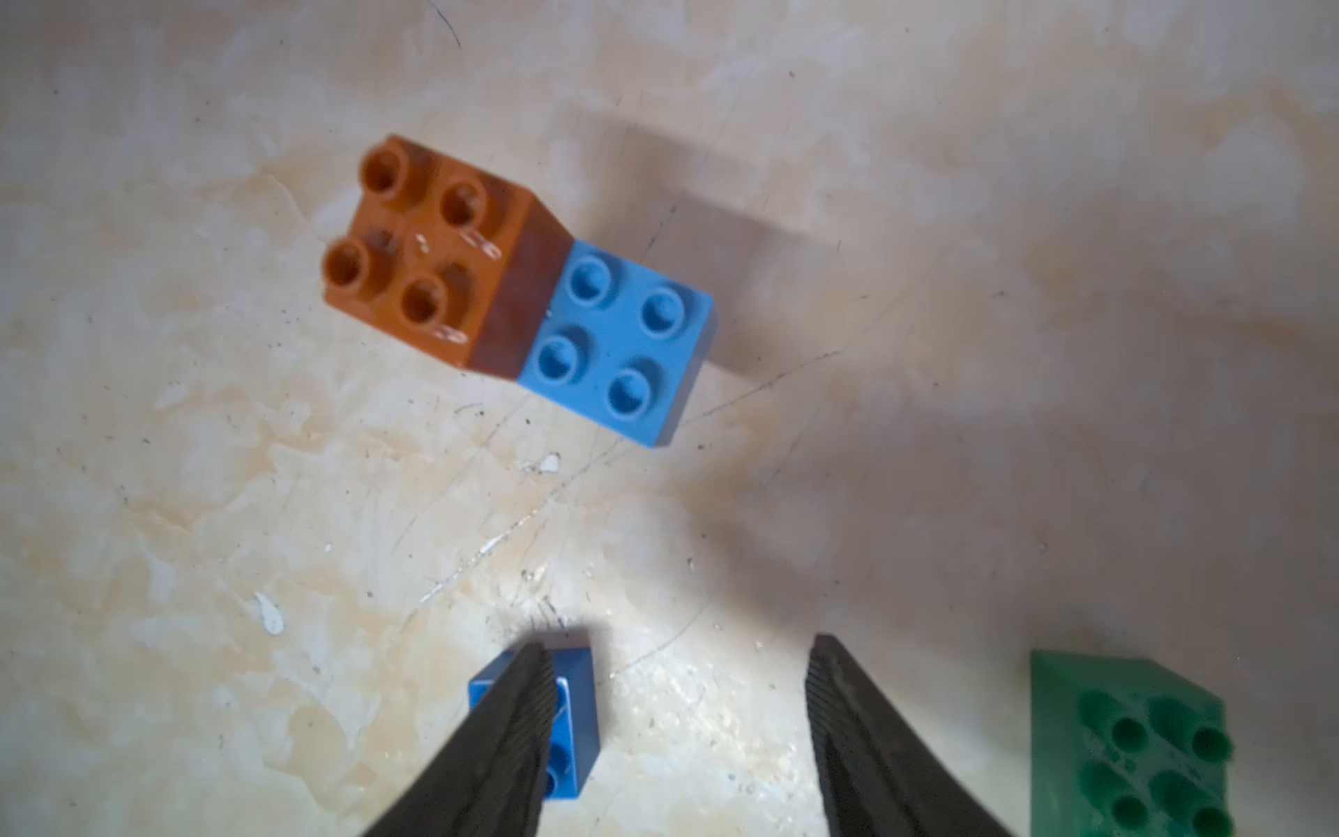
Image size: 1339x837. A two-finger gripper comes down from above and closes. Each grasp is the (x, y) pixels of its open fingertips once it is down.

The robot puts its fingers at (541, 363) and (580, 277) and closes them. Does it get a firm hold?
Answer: No

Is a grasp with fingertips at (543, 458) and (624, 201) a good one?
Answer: Yes

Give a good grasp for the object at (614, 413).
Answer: [[513, 442], [607, 199]]

